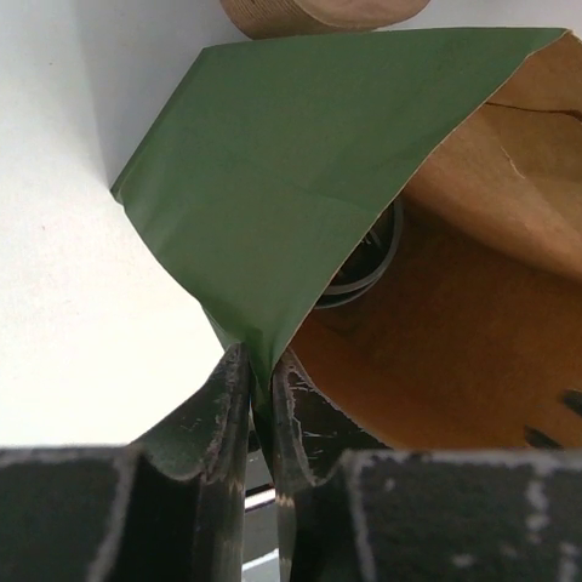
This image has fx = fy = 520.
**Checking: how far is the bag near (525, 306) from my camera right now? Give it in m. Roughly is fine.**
0.30 meters

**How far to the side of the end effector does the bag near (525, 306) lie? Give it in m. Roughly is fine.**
right by 0.15 meters

